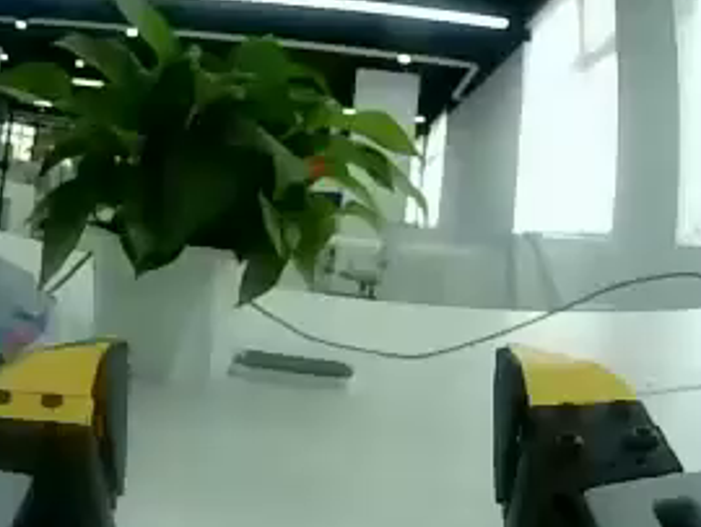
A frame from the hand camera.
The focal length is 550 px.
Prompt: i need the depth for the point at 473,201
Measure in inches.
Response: 215.5

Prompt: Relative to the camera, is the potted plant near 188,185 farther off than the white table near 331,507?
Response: Yep.

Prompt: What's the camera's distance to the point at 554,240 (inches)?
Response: 137.0

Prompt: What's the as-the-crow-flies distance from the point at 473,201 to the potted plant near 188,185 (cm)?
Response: 532.6

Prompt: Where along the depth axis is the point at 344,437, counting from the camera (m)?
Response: 0.406

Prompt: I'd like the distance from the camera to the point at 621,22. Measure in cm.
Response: 260.0

